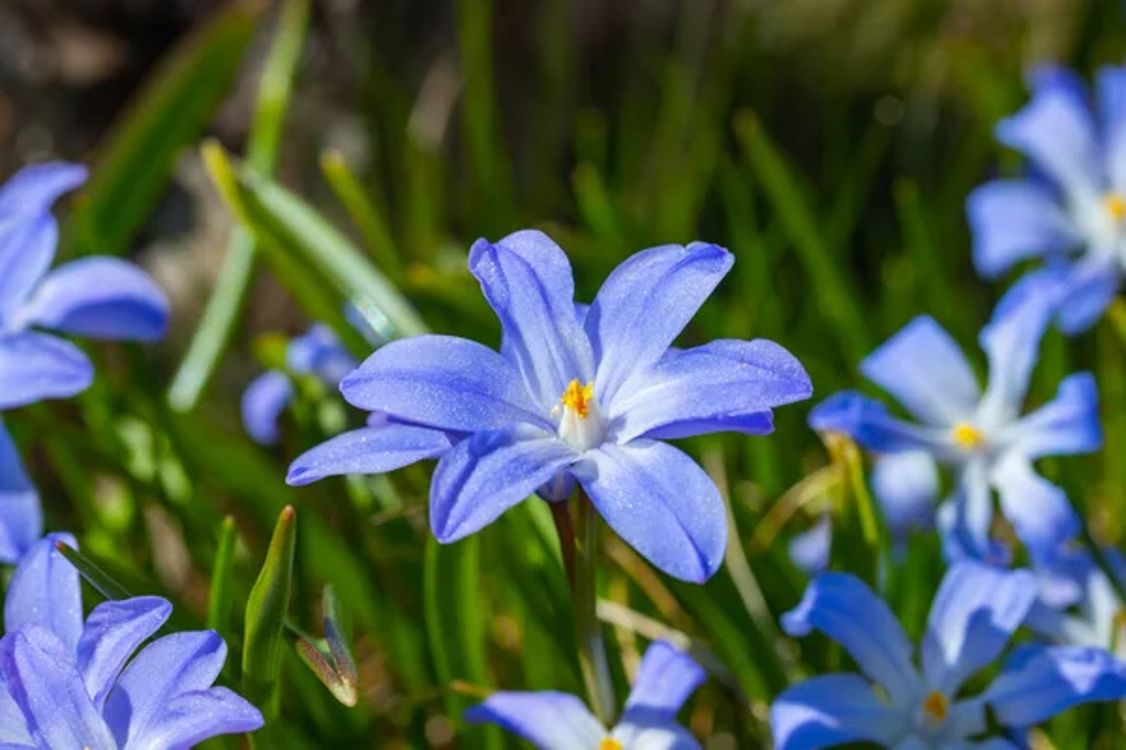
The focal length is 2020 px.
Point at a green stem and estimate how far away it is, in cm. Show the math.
Location: (590, 614)
Edge pixels: (580, 490), (605, 724)
Apparent size = √((605 − 580)² + (724 − 490)²) = 235 px
Physical size ≈ 1.8 cm
Distance = focal length × physical size / apparent size = 2020 × 1.8 / 235 = 15.5 cm
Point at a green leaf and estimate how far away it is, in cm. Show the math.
Location: (806, 235)
Edge pixels: (744, 113), (864, 353)
Apparent size = √((864 − 744)² + (353 − 113)²) = 268 px
Physical size ≈ 3.2 cm
Distance = focal length × physical size / apparent size = 2020 × 3.2 / 268 = 24.1 cm
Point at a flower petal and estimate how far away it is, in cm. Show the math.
Location: (443, 385)
Edge pixels: (349, 374), (558, 398)
Apparent size = √((558 − 349)² + (398 − 374)²) = 210 px
Physical size ≈ 1.6 cm
Distance = focal length × physical size / apparent size = 2020 × 1.6 / 210 = 15.4 cm
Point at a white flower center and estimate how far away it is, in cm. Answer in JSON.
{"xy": [580, 417], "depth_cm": 15.3}
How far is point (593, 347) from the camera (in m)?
0.159
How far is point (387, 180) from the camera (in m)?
0.308
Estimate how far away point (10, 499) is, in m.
0.174
